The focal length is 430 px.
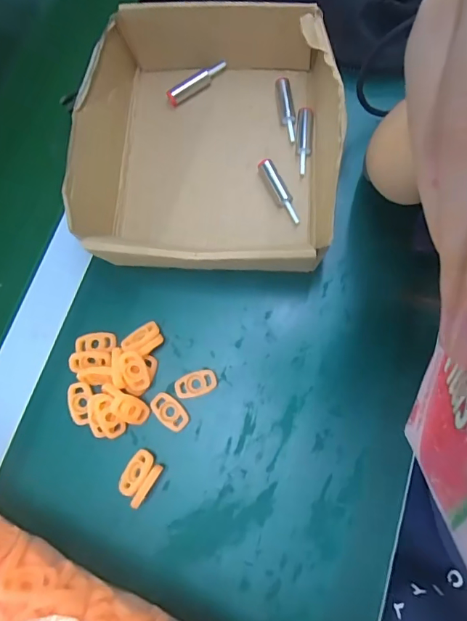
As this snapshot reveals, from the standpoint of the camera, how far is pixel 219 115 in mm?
397

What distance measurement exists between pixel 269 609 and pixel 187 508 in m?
0.087

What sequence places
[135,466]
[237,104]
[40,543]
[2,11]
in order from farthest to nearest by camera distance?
[2,11]
[237,104]
[135,466]
[40,543]

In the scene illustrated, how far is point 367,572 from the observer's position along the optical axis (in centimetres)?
31.1

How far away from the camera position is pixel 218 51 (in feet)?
1.247

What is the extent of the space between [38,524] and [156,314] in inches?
6.79

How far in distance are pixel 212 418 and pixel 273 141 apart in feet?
0.816

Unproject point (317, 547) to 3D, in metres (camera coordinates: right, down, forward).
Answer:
(0.062, 0.169, 0.324)

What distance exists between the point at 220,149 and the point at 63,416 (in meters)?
0.265

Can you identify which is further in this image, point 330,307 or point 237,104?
point 237,104

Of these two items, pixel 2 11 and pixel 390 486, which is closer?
pixel 390 486

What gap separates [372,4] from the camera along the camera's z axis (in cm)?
35.7

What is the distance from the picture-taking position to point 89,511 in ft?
1.118

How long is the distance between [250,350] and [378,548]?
0.547 feet

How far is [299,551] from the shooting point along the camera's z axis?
326 millimetres

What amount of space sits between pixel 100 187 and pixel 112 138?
0.058 metres

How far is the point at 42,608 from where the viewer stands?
27.1 centimetres

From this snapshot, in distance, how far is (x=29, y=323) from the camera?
38.3 centimetres

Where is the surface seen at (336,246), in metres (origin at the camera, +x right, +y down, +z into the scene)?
(0.090, -0.056, 0.366)

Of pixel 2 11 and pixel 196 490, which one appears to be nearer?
pixel 196 490

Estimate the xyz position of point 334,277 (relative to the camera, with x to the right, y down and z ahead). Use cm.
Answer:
(8.6, -2.9, 36.2)

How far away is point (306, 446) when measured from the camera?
1.111 ft

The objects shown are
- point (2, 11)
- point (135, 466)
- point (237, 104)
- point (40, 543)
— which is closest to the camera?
point (40, 543)
